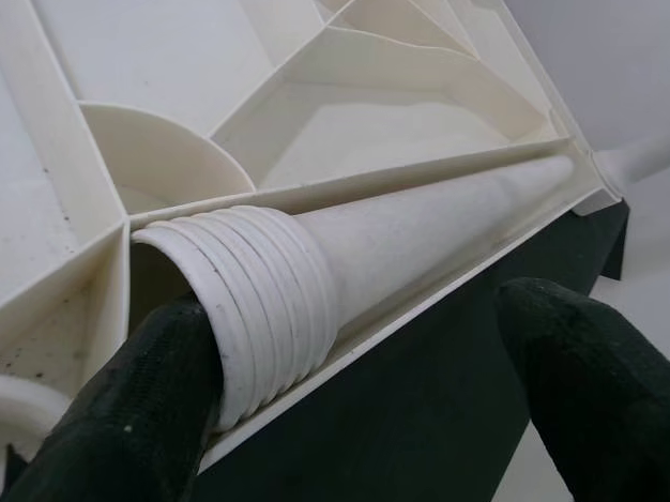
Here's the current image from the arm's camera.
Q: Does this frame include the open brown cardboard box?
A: no
